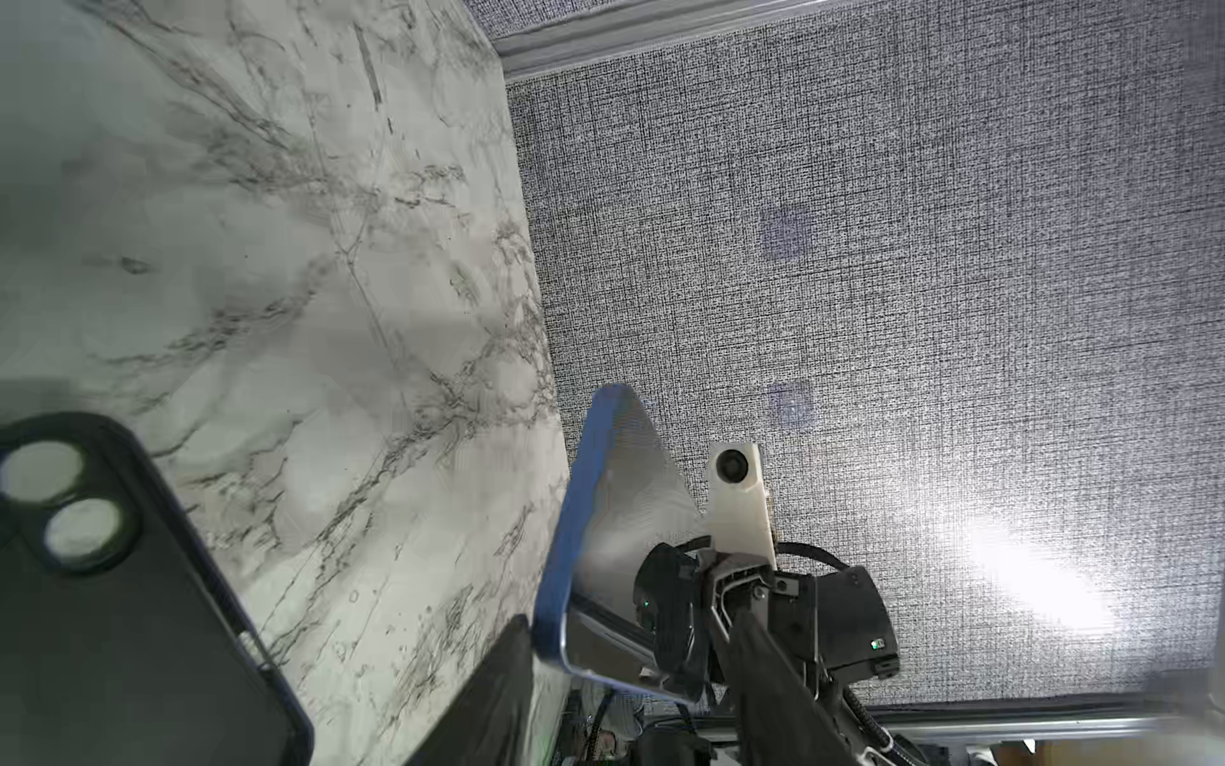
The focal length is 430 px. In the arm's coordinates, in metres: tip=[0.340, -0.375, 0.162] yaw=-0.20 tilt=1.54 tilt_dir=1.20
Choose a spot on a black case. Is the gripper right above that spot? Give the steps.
Black case: at (138, 671)
Going straight down, the gripper lands at: (22, 705)
Error right in the image ~ 0.019 m
Error up in the image ~ 0.014 m
Image right, in the arm's axes = (cos(yaw), sin(yaw)) = (cos(-0.20), sin(-0.20)) = (0.980, -0.199)
Image up, in the arm's axes = (-sin(yaw), cos(yaw)) = (0.199, 0.980)
Move = error right * image right + error up * image up = 0.019 * (0.980, -0.199) + 0.014 * (0.199, 0.980) = (0.021, 0.010) m
Goal = tip + move = (0.340, -0.375) + (0.021, 0.010) = (0.361, -0.365) m
Length of the move = sqrt(0.021**2 + 0.010**2) = 0.023 m
Lined up (within 0.02 m)? 0.023 >= 0.02, so no
